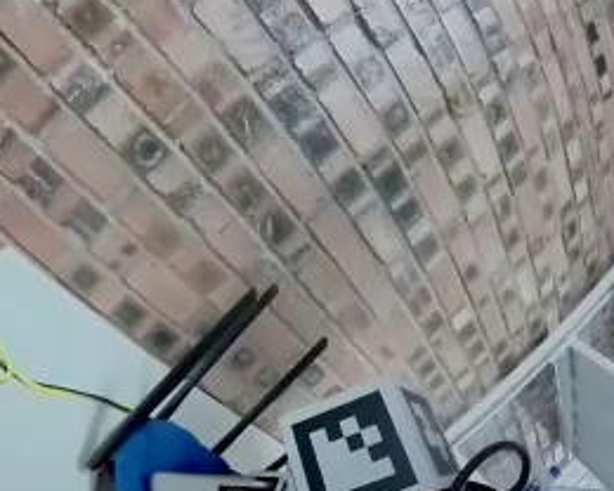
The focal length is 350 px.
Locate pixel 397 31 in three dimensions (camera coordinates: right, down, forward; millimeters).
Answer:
(134, -324, 512)

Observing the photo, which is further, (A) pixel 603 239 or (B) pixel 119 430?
(A) pixel 603 239

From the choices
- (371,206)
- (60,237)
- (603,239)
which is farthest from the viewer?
(603,239)

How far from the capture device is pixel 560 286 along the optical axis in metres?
0.831

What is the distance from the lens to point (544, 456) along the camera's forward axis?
1189 mm

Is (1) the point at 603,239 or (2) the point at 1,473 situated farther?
(1) the point at 603,239

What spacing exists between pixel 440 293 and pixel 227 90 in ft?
1.701

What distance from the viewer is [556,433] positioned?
1.148 m

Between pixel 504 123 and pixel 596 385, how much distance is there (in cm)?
77.3

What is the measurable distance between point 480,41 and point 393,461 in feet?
2.185

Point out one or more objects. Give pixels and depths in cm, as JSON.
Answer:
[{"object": "cloth", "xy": [161, 444], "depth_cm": 23.5}]

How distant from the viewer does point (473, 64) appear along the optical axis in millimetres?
569

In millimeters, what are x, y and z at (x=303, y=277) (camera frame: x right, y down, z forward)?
(-6, 50, 568)

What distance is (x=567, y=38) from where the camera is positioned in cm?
62.5

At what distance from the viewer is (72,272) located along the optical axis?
44.3 cm

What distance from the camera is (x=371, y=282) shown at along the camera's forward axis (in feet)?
2.021

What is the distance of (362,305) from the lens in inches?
24.57

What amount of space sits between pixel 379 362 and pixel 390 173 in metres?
0.363
